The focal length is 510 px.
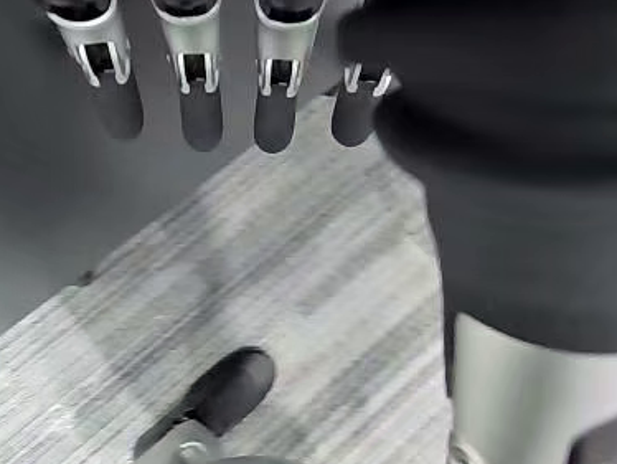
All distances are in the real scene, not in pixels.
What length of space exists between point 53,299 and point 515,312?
58.9 centimetres

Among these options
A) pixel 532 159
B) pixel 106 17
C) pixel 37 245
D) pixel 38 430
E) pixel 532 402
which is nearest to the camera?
pixel 532 159

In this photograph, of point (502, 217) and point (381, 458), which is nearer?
point (502, 217)

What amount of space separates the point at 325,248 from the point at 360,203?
72 millimetres

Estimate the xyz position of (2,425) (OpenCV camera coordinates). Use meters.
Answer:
(-0.335, 0.212, 0.540)

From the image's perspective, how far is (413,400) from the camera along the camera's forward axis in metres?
0.632

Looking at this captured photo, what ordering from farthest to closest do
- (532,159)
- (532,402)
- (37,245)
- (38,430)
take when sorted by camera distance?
(38,430)
(37,245)
(532,402)
(532,159)

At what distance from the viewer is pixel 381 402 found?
624 mm

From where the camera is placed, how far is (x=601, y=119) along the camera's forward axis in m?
0.057

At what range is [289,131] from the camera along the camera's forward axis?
17.8 cm

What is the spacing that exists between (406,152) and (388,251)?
1.909 feet

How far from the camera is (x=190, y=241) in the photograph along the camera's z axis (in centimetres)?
60.8

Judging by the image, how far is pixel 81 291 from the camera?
1.888ft

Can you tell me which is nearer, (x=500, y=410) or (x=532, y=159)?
(x=532, y=159)

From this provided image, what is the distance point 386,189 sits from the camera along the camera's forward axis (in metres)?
0.662

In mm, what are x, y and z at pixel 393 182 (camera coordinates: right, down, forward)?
(106, -62, 665)

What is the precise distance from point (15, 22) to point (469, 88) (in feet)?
0.339

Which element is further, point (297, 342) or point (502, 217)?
point (297, 342)

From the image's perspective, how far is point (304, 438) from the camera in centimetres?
60.1

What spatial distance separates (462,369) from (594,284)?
0.032m

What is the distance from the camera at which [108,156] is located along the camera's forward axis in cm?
16.8

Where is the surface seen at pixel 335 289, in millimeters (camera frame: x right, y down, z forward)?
(32, 71, 632)

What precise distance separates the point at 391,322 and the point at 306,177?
20.7 cm
